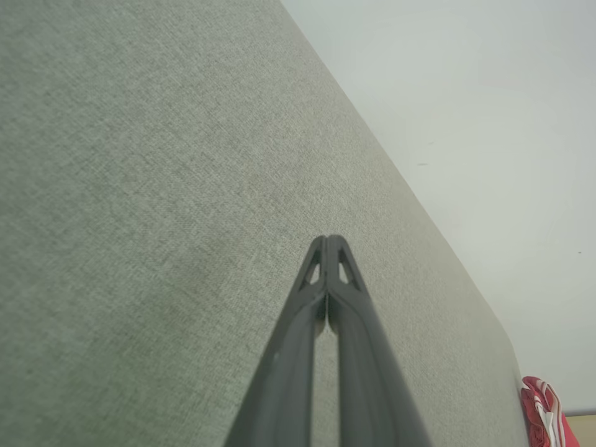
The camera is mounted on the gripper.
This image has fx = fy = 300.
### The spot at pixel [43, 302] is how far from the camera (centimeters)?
Around 9.8 centimeters.

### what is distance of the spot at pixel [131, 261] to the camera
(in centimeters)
12.0 centimeters or so.

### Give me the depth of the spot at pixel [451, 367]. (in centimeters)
I'd say 28.5 centimeters.

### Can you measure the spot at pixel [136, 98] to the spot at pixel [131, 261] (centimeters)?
The distance is about 7.9 centimeters.

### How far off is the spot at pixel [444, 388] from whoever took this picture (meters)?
Somewhere near 0.257 meters.

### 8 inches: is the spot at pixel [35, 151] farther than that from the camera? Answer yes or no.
no

